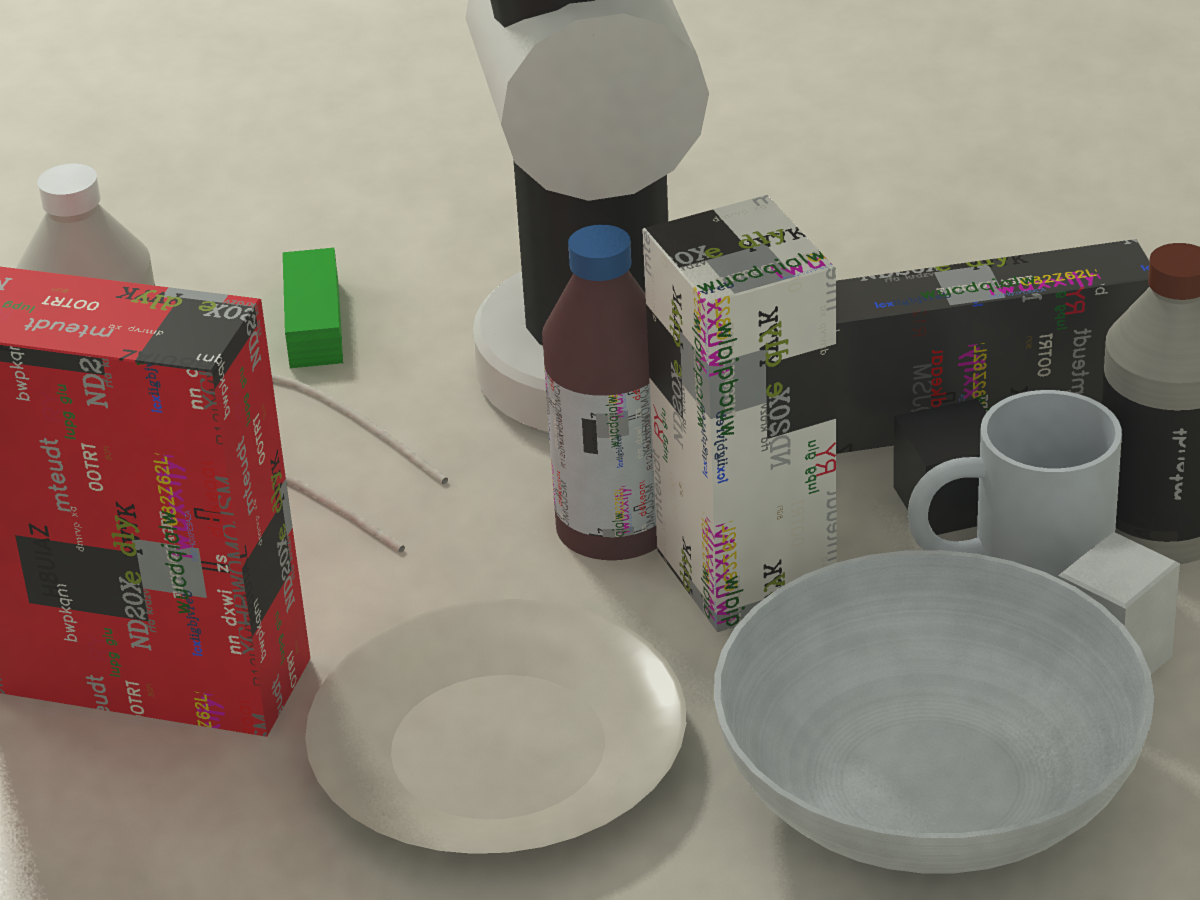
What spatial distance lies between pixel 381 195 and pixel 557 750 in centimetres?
52.3

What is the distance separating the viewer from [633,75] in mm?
1490

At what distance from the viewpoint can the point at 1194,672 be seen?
1432 millimetres

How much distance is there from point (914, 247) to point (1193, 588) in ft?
1.115

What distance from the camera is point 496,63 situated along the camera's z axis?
59.26 inches

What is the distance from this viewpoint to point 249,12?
6.620ft

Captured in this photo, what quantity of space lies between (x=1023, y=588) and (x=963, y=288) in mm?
209

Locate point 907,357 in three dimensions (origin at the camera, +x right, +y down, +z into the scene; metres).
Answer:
(0.160, -0.048, 1.557)

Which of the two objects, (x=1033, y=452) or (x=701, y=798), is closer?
(x=701, y=798)

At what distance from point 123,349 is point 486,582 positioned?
0.893 feet

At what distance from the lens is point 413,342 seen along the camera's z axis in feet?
5.544

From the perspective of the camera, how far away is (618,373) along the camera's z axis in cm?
145.5

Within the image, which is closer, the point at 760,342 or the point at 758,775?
the point at 758,775

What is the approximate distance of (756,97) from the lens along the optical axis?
1.893 metres

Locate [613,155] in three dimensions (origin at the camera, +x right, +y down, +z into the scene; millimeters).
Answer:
(7, -149, 1515)

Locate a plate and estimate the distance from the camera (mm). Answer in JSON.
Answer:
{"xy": [495, 726], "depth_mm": 1419}

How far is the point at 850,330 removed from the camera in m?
1.540

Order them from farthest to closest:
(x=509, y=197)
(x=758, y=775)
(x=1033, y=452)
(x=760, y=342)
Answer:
(x=509, y=197) > (x=1033, y=452) > (x=760, y=342) > (x=758, y=775)
